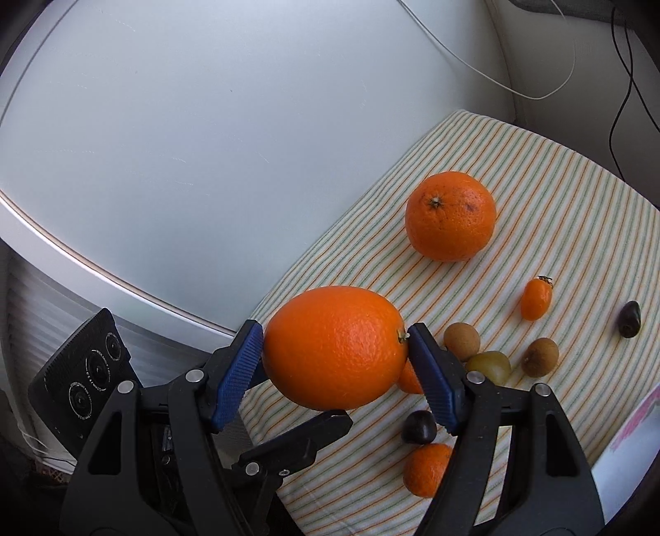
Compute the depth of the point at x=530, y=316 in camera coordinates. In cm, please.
around 12.8 centimetres

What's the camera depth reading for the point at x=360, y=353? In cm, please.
around 9.2 centimetres

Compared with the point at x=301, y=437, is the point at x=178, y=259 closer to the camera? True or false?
false

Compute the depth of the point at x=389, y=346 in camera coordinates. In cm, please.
around 9.7 centimetres

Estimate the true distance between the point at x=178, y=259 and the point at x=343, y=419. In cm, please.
around 22.0 centimetres

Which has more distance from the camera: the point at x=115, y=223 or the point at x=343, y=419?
the point at x=115, y=223

